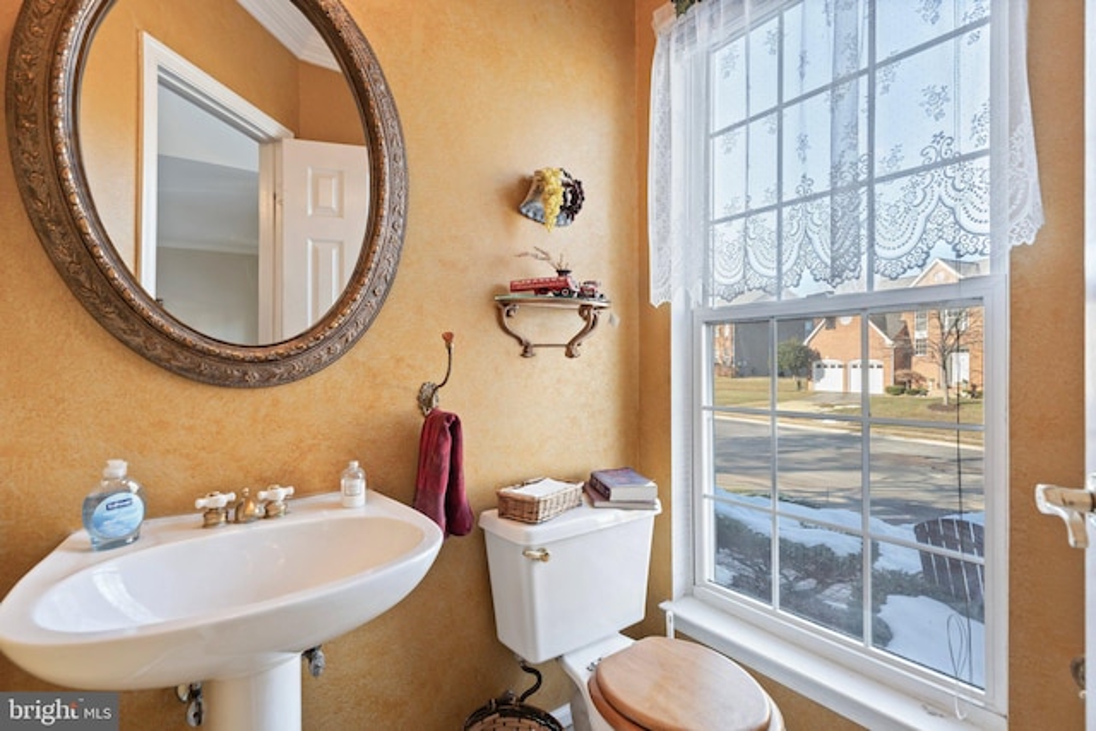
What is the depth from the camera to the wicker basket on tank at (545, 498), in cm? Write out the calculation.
Opposite edges: (497, 510), (583, 490)
Real size across the line of sight ≈ 25.2 cm
Size in pixels = √((583 − 497)² + (510 − 490)²) = 88 px
Focal length ≈ 490 px
Distance from the camera = focal length × real size ÷ size in pixels = 490 × 25.2 ÷ 88 = 140.3 cm
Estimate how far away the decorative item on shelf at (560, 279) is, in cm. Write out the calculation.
Opposite edges: (508, 287), (606, 294)
Real size across the line of sight ≈ 29.9 cm
Size in pixels = √((606 − 508)² + (294 − 287)²) = 98 px
Distance from the camera = focal length × real size ÷ size in pixels = 490 × 29.9 ÷ 98 = 149.5 cm
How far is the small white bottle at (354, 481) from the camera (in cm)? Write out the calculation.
Opposite edges: (353, 460), (353, 507)
Real size across the line of sight ≈ 11.3 cm
Size in pixels = 507 − 460 = 47 px
Distance from the camera = focal length × real size ÷ size in pixels = 490 × 11.3 ÷ 47 = 117.8 cm
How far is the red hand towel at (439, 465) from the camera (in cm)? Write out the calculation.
Opposite edges: (431, 410), (447, 538)
Real size across the line of sight ≈ 33.9 cm
Size in pixels = √((447 − 431)² + (538 − 410)²) = 129 px
Distance from the camera = focal length × real size ÷ size in pixels = 490 × 33.9 ÷ 129 = 128.8 cm
